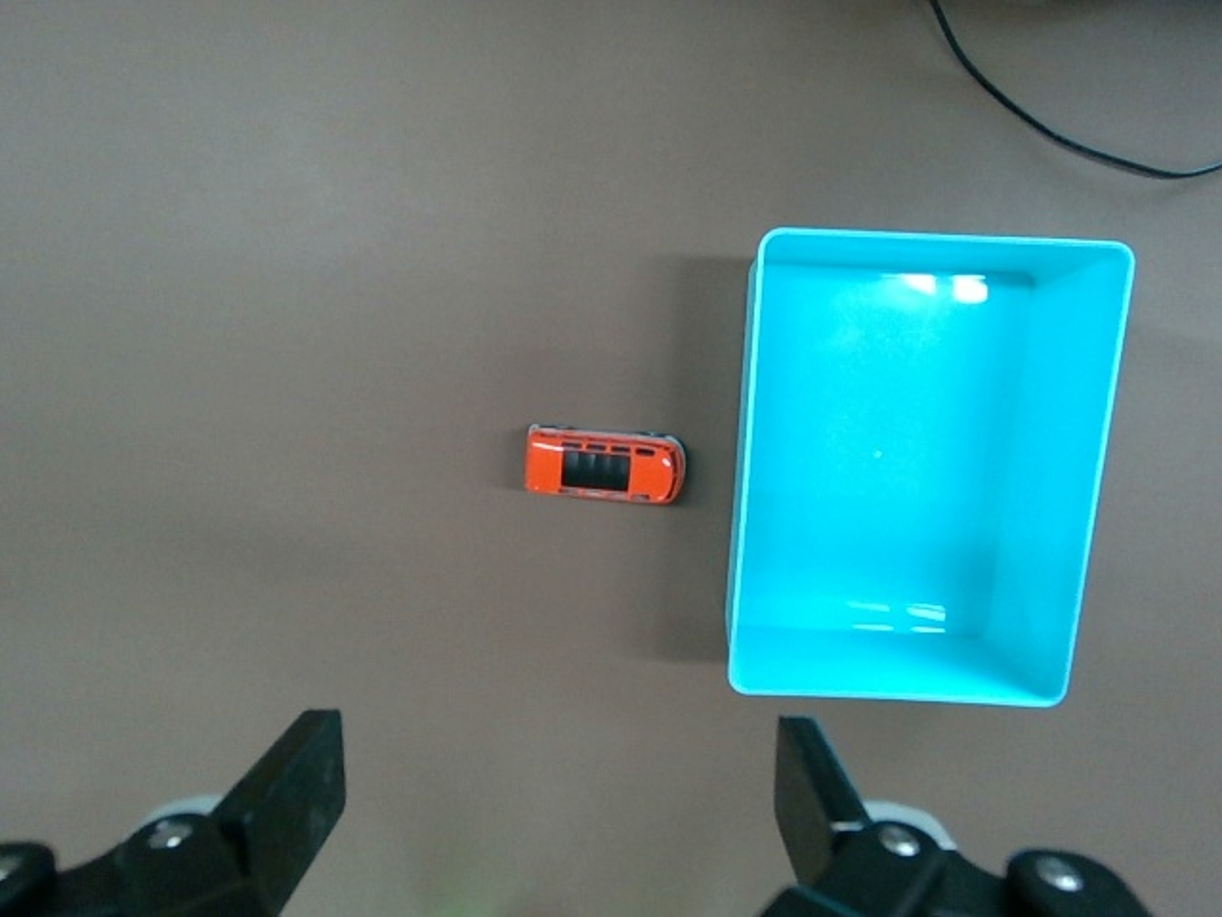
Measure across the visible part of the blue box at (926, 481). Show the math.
Actual size ≈ 31.8 cm
Opposite edges: (911, 698), (944, 235)
Apparent size = sqrt((944 - 911)^2 + (698 - 235)^2) = 464 px
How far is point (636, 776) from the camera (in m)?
0.650
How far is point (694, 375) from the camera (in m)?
0.589
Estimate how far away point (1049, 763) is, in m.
0.637
